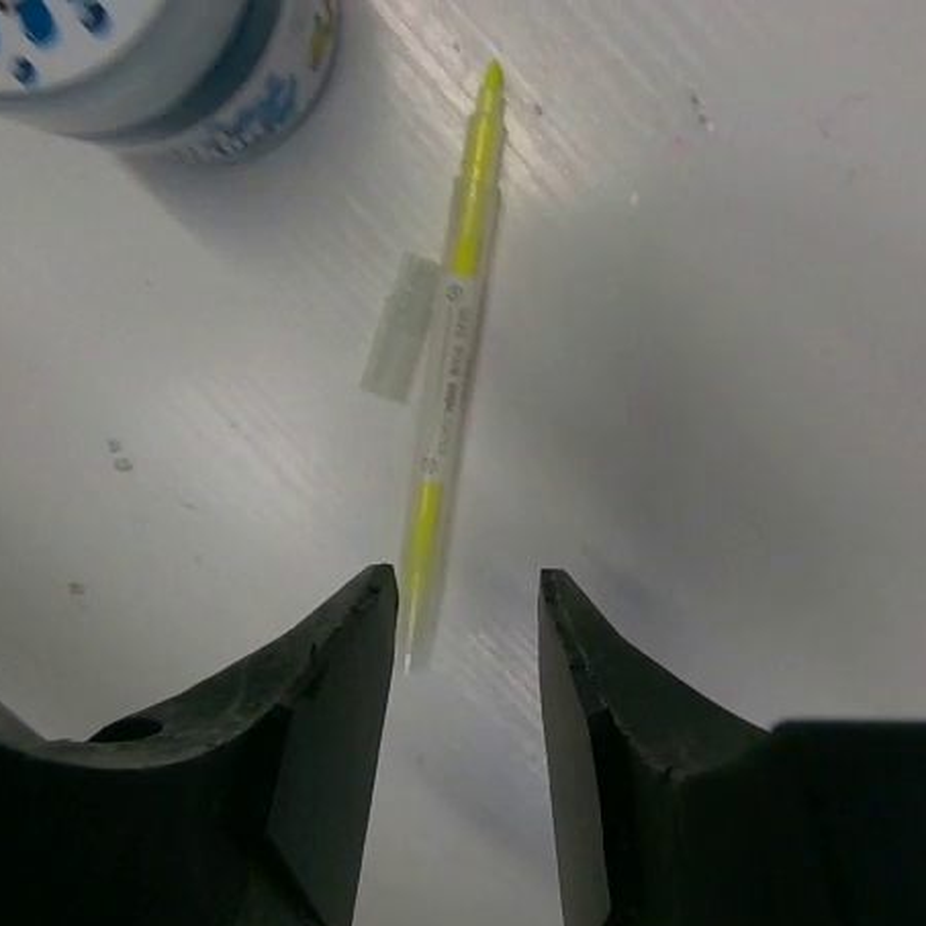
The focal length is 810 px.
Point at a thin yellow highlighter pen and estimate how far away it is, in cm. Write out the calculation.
Position in the image: (456, 317)
Edge pixels: (404, 669), (495, 62)
Span in pixels = √((495 − 404)² + (669 − 62)²) = 614 px
Actual span ≈ 14.8 cm
Depth = focal length × actual span / span in pixels = 810 × 14.8 / 614 = 19.5 cm
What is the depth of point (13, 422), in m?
0.200
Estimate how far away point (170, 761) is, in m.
0.059
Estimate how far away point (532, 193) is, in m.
0.179
